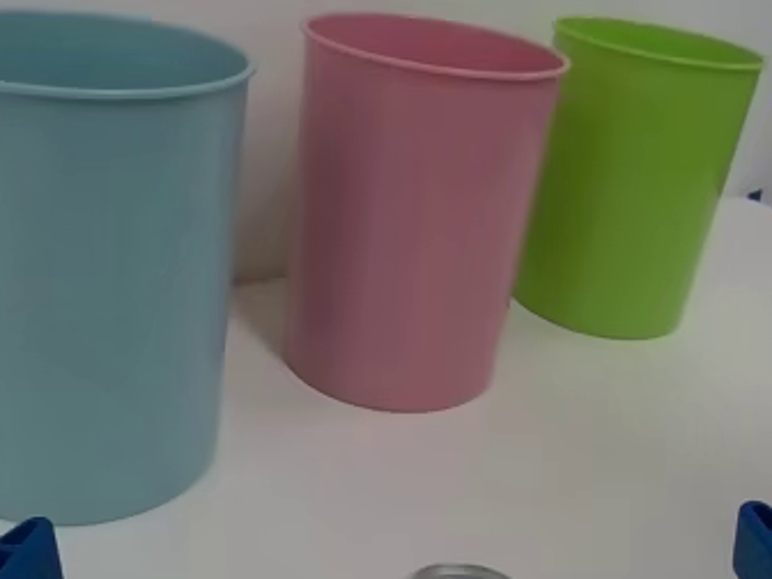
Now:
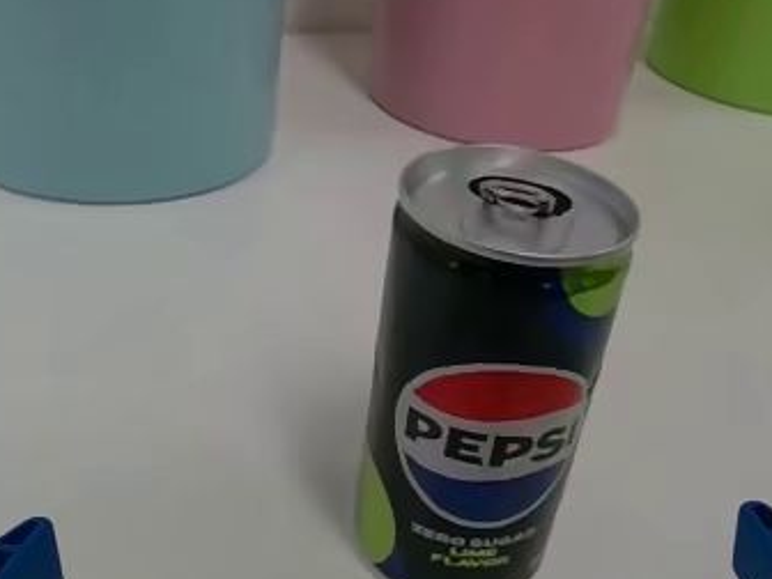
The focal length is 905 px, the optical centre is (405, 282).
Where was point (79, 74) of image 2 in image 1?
[74, 433]
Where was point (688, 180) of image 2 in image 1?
[556, 424]
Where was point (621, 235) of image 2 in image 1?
out of view
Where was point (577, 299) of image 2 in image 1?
out of view
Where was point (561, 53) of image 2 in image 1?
[449, 337]
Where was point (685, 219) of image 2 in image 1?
[558, 469]
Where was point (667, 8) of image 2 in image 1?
[523, 251]
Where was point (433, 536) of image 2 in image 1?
out of view
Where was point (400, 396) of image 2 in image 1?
out of view
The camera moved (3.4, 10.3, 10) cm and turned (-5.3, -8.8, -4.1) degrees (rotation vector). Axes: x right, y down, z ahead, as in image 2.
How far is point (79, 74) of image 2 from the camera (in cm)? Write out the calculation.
Match in image 1: (74, 433)
Lens distortion: small
Without the rotation = (74, 433) rotated by (5.3, 8.8, 4.1) degrees = (220, 325)
Disparity in y = 325 - 74 = 251 px
Pixels from centre = 325 - 282 = 43 px
Depth = (focal length * move down - pixels from centre * move ahead) / disparity = (905 * 10.3 - 43 * 10) / 251 = (9321.5 - 430) / 251 = 8891.5 / 251 = 35.4 cm
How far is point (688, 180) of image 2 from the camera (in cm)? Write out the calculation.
Match in image 1: (556, 424)
Lens distortion: small
Without the rotation = (556, 424) rotated by (5.3, 8.8, 4.1) degrees = (693, 359)
Disparity in y = 359 - 180 = 179 px
Pixels from centre = 359 - 282 = 77 px
Depth = (focal length * move down - pixels from centre * move ahead) / disparity = (905 * 10.3 - 77 * 10) / 179 = (9321.5 - 770) / 179 = 8551.5 / 179 = 47.8 cm
